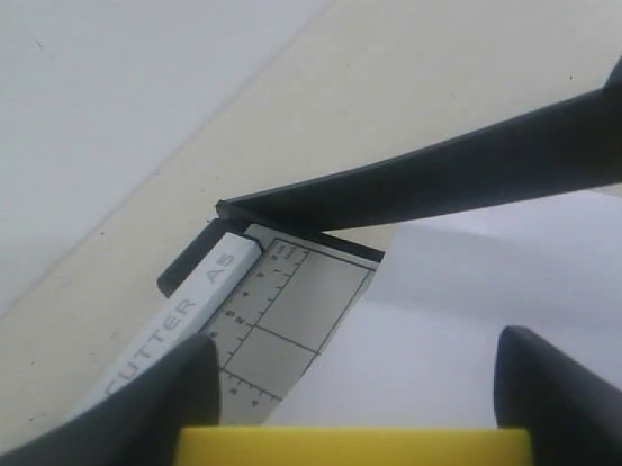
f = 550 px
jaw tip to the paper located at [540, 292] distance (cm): 11.7
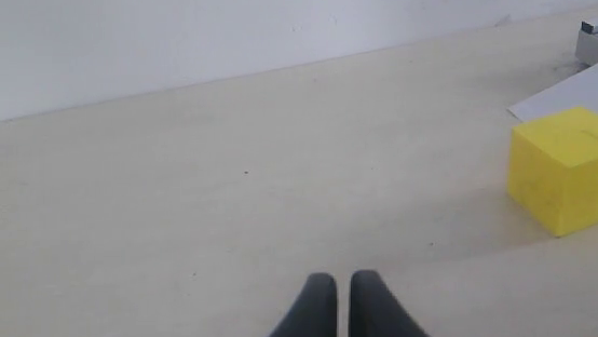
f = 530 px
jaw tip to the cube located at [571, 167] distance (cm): 26.8
